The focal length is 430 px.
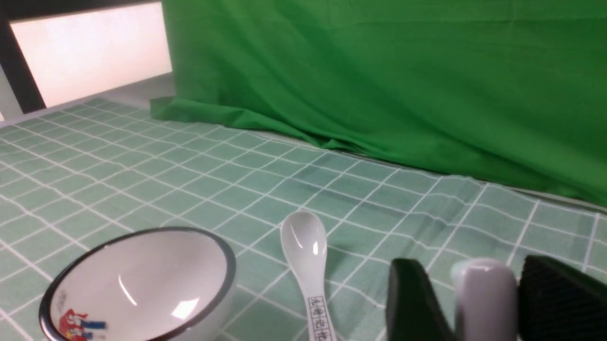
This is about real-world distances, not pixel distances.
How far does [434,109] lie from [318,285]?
24.1 centimetres

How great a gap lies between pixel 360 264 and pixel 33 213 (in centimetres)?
34.0

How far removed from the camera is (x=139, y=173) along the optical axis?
51.0 centimetres

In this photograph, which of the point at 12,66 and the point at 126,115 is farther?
the point at 12,66

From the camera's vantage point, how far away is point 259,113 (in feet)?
2.01

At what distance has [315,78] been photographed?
20.94 inches

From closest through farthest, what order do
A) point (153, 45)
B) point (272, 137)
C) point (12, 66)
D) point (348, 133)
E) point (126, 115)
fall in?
point (348, 133), point (272, 137), point (126, 115), point (12, 66), point (153, 45)

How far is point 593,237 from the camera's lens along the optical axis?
1.154 feet

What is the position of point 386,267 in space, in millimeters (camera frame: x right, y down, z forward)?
(57, 68, 329)

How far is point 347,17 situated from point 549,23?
0.659 feet

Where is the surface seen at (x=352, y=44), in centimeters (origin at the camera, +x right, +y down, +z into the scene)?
(4.5, -15.0, 48.2)

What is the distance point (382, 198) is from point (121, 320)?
255 millimetres

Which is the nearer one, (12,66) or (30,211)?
(30,211)

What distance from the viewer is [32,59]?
53.91 inches

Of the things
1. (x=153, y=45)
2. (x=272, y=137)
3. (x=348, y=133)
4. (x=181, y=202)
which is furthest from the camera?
(x=153, y=45)

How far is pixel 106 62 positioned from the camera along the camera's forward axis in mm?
1600

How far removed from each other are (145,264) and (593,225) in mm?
362

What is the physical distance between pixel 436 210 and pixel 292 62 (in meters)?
0.27

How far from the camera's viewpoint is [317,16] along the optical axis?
0.50 meters

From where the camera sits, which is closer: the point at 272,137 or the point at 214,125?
the point at 272,137

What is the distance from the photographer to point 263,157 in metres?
0.53

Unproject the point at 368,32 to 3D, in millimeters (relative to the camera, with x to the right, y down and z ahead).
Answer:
(60, -158, 465)

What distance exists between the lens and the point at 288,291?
319 millimetres
